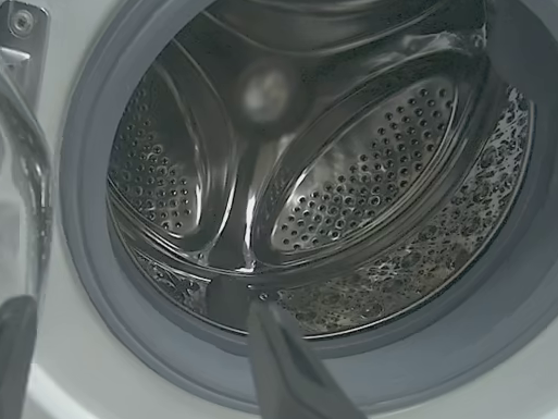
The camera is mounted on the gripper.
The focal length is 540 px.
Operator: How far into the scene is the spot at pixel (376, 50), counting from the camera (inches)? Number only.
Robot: 26.5
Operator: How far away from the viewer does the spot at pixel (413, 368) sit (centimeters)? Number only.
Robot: 42.4
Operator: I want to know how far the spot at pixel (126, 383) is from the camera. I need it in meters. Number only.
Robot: 0.396
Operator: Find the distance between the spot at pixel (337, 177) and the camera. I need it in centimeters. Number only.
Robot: 74.0
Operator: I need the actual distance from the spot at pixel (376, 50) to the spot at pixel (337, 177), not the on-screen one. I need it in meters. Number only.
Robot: 0.161
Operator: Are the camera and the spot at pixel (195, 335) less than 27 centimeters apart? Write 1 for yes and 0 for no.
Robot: 0
